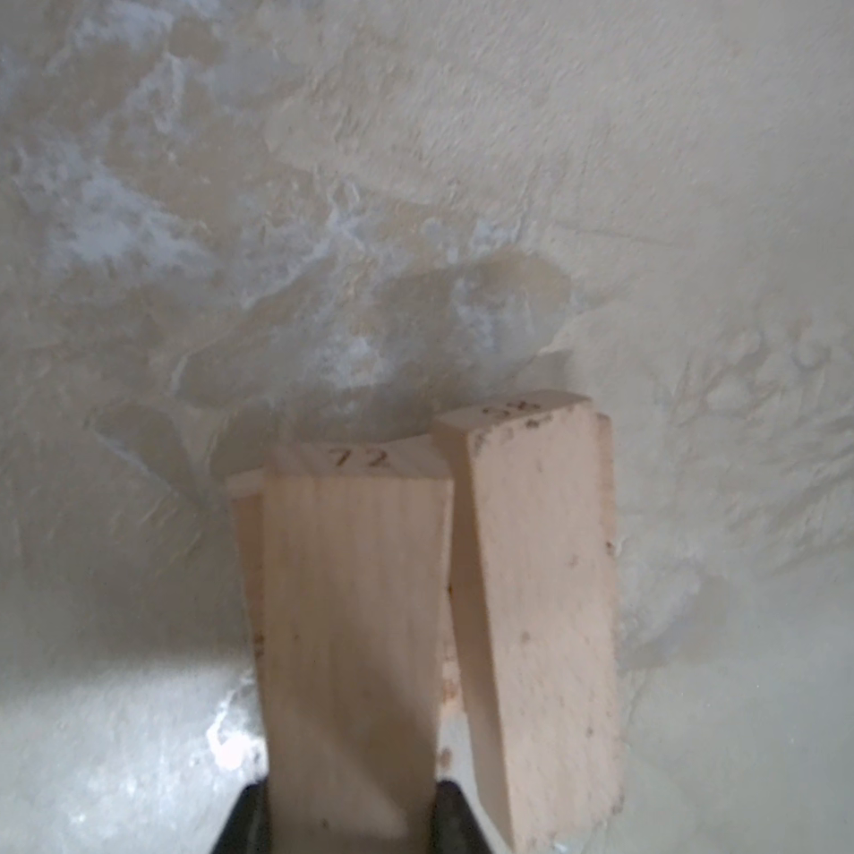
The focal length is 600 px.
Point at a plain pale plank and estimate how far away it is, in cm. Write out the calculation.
Pixel: (353, 504)
Opposite edges: (261, 701), (438, 702)
Size in pixels = √((438 - 261)² + (702 - 701)²) = 177 px
Actual size ≈ 2.4 cm
Depth = focal length · actual size / size in pixels = 600 · 2.4 / 177 = 8.1 cm
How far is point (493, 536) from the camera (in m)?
0.098
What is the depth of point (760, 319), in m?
0.145
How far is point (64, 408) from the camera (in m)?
0.104
